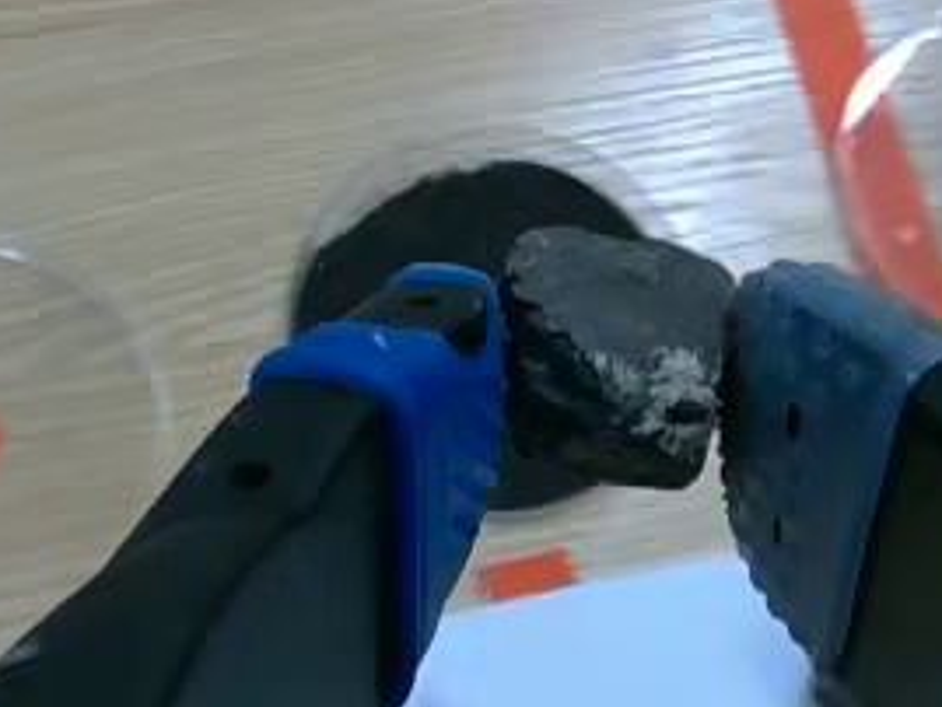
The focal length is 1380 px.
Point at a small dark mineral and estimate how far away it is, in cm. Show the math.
Position in the image: (614, 320)
Edges: (592, 477), (622, 244)
Size in the image = sqrt((622 - 592)^2 + (477 - 244)^2) = 235 px
Physical size ≈ 2.5 cm
Depth = focal length * physical size / size in the image = 1380 * 2.5 / 235 = 14.7 cm
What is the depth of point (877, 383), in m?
0.114
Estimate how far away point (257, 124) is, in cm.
32.0
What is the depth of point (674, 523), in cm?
29.6
